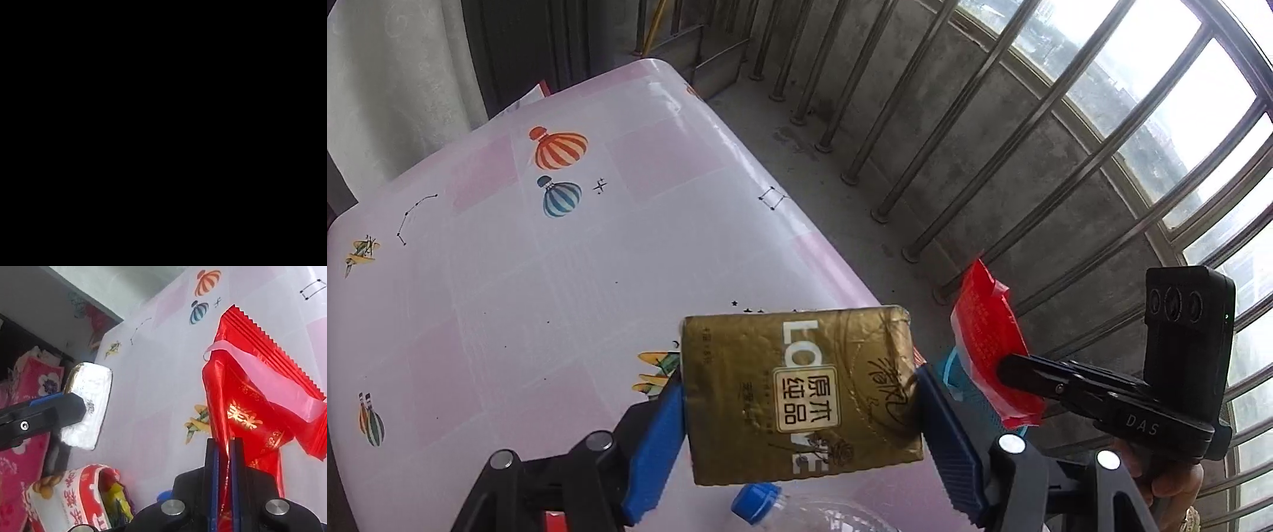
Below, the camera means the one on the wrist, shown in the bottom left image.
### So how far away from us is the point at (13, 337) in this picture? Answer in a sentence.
From the lens, the point at (13, 337) is about 233.3 cm away.

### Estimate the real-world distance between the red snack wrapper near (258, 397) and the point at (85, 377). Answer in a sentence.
The actual distance between the red snack wrapper near (258, 397) and the point at (85, 377) is close to 11.0 cm.

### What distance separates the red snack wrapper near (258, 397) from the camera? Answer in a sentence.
The red snack wrapper near (258, 397) sits 12.1 cm from the camera.

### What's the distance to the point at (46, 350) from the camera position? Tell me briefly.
The point at (46, 350) is at a depth of 237.4 cm.

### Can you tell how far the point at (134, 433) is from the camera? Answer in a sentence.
Relative to the camera, the point at (134, 433) sits at a depth of 42.8 cm.

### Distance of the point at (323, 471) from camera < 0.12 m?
No

